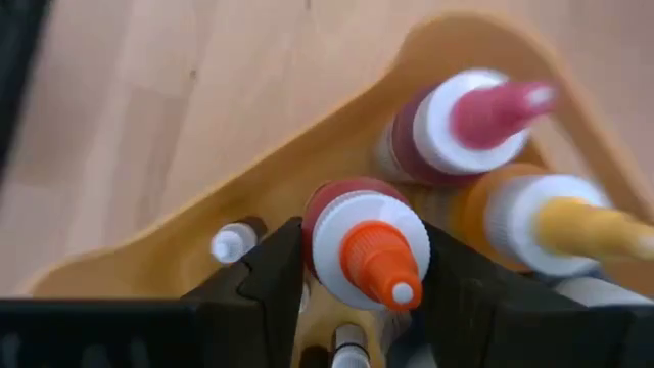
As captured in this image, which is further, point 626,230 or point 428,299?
point 428,299

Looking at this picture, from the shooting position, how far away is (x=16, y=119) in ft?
0.61

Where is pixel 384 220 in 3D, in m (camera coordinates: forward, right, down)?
(0.076, 0.013, 0.008)

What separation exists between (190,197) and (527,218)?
0.522ft

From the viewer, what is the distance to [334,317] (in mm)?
175

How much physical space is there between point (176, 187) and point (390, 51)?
0.453 ft

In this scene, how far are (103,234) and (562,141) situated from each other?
256 millimetres

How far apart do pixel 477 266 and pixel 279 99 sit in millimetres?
139

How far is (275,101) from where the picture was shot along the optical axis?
0.18 metres

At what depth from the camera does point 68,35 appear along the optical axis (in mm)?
186

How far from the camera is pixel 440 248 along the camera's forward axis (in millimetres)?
82

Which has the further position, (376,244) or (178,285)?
(178,285)

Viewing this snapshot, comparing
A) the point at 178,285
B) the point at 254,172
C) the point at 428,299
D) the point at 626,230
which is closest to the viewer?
the point at 626,230

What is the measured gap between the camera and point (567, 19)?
0.18 m

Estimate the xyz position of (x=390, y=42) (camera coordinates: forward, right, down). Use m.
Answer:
(0.178, 0.035, -0.076)

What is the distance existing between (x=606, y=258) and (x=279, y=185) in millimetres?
135

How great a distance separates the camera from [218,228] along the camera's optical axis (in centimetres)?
17.0

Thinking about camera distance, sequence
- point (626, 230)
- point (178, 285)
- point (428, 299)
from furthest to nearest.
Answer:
point (178, 285), point (428, 299), point (626, 230)

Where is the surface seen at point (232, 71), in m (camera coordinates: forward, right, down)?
(0.181, -0.052, -0.062)

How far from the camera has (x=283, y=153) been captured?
153 mm

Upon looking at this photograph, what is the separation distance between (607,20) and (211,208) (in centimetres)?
22.7

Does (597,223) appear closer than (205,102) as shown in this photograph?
Yes

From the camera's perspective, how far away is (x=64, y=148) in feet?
0.61
